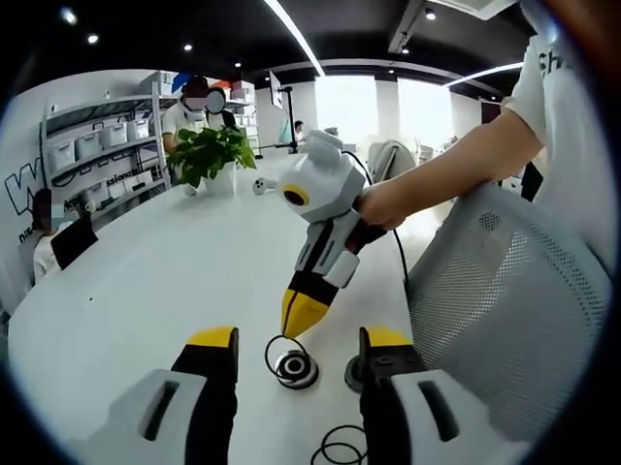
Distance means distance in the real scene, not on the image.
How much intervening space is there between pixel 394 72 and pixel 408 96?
78.8 centimetres

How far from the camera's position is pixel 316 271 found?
18.3 centimetres

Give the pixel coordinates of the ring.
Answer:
(279,349)

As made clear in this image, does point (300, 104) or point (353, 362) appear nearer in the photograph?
point (353, 362)

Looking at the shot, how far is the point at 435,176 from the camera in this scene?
0.21 m

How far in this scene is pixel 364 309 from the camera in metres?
0.25

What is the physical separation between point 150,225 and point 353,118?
548.6 centimetres

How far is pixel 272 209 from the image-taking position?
583 mm

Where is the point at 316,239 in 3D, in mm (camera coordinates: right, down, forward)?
(12, 5, 222)

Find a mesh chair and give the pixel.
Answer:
(505, 310)

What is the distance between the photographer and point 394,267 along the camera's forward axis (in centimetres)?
31.9

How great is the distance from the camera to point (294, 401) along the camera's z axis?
15.0 centimetres

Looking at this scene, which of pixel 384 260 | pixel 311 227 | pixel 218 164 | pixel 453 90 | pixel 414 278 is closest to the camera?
pixel 311 227

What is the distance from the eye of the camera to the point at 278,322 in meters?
0.24

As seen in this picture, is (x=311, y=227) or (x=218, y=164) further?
(x=218, y=164)

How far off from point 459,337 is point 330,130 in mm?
4698

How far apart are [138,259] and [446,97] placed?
6878 millimetres

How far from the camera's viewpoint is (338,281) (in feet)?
0.57

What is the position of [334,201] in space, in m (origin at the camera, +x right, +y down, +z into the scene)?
(0.025, -0.030, 0.183)
